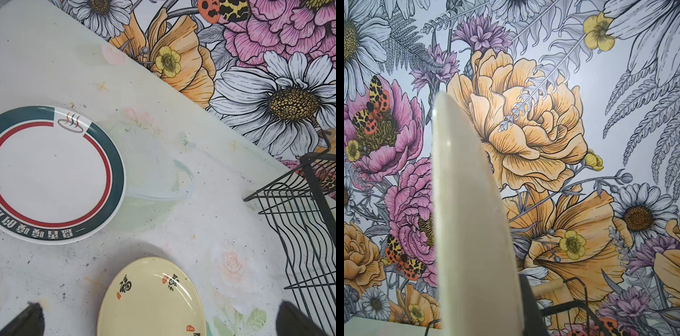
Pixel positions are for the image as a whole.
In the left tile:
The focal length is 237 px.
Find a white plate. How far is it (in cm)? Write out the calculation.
Pixel: (46, 173)
Endpoints: (35, 242), (56, 107)
Size in the image = √((56 − 35)² + (242 − 107)²) = 137 px
Physical size ≈ 17.6 cm
Depth = focal length × physical size ÷ size in the image = 237 × 17.6 ÷ 137 = 30.4 cm
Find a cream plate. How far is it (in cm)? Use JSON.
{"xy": [150, 330], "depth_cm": 29.5}
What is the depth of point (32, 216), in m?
0.27
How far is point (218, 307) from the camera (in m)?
0.38
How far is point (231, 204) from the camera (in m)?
0.49
